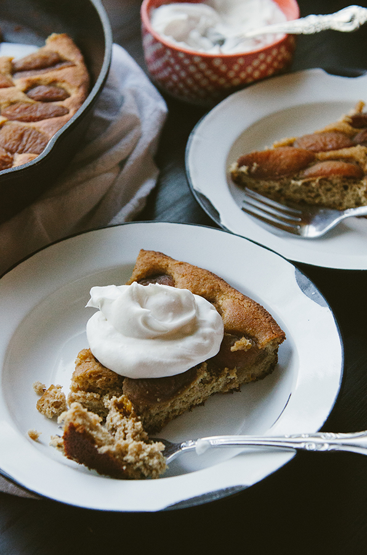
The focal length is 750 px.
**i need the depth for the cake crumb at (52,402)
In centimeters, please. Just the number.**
45.8

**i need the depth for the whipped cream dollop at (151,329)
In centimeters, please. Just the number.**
45.4

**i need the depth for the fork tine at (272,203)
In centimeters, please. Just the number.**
59.1

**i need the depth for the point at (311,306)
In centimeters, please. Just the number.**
48.5

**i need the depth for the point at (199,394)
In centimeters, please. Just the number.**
47.2

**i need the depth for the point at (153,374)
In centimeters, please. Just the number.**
44.7

